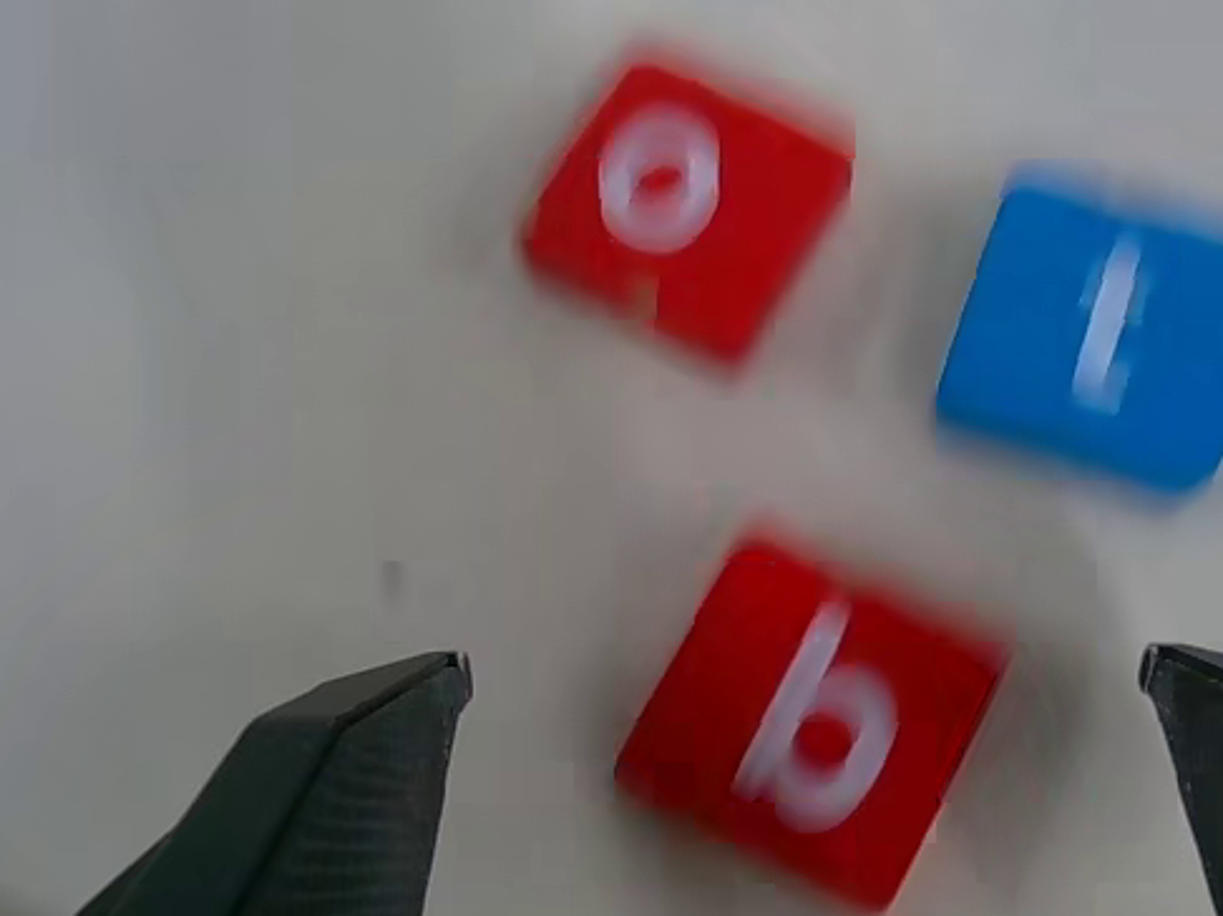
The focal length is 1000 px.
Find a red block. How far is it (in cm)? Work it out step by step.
Pixel: (811, 715)
Opposite edges: (679, 652), (948, 783)
Span in the image = √((948 - 679)² + (783 - 652)²) = 299 px
Actual span ≈ 3.3 cm
Depth = focal length · actual span / span in the image = 1000 · 3.3 / 299 = 11.0 cm
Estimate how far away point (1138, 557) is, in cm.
12.2
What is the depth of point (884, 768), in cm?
10.7
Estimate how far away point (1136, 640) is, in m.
0.120
